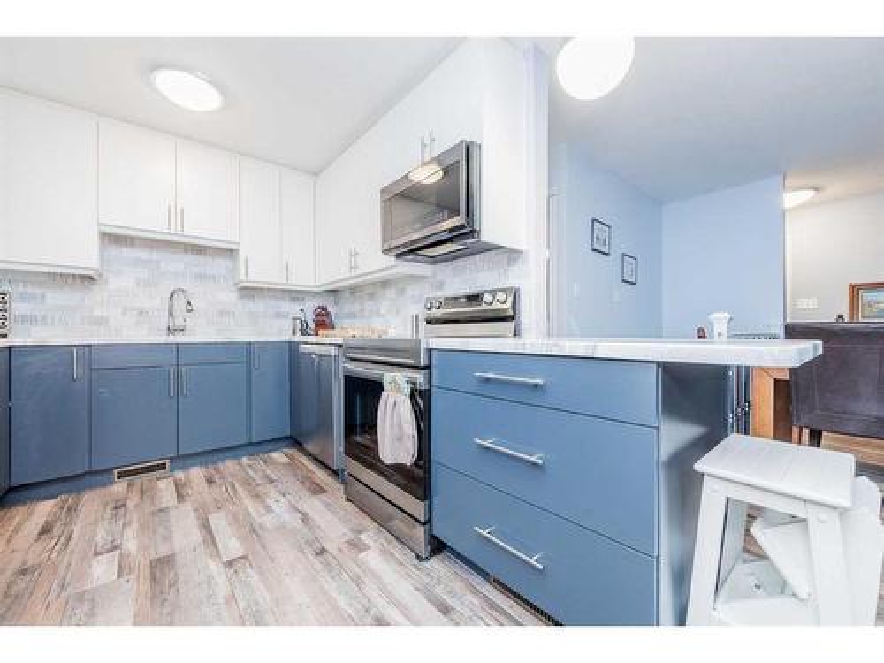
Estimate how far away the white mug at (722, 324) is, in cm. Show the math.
Edge pixels: (720, 311), (720, 340)
Physical span: about 9.4 cm
Span in the image = 340 - 311 = 29 px
Focal length: about 370 px
Distance from the camera = focal length * physical span / span in the image = 370 * 9.4 / 29 = 119.9 cm
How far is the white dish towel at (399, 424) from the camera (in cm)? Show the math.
Edge pixels: (394, 372), (398, 464)
Physical span: about 36.1 cm
Span in the image = sqrt((398 - 394)^2 + (464 - 372)^2) = 92 px
Distance from the camera = focal length * physical span / span in the image = 370 * 36.1 / 92 = 145.2 cm
